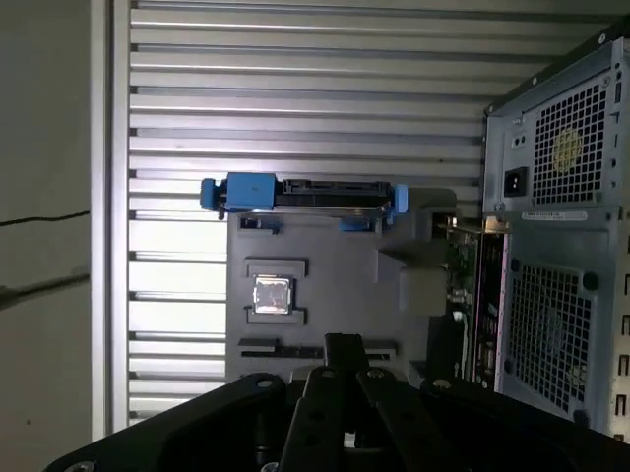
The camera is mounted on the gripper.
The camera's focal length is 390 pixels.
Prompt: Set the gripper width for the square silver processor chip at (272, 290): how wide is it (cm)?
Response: Approx. 3.4 cm.

